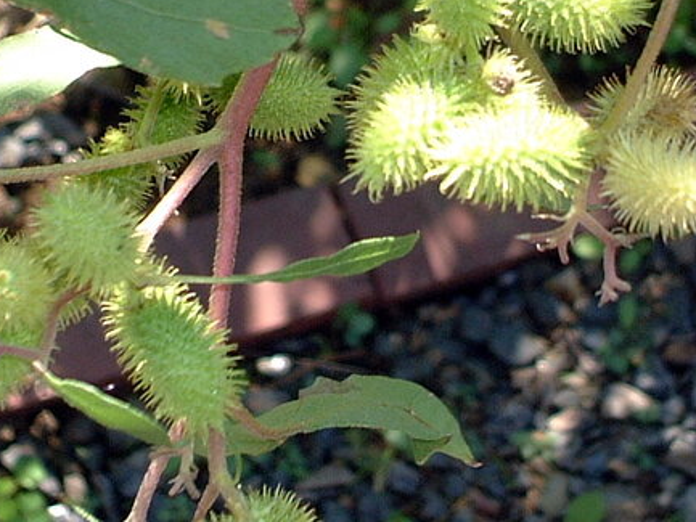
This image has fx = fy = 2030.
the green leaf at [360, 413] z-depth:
13.7in
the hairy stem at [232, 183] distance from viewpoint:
13.1in
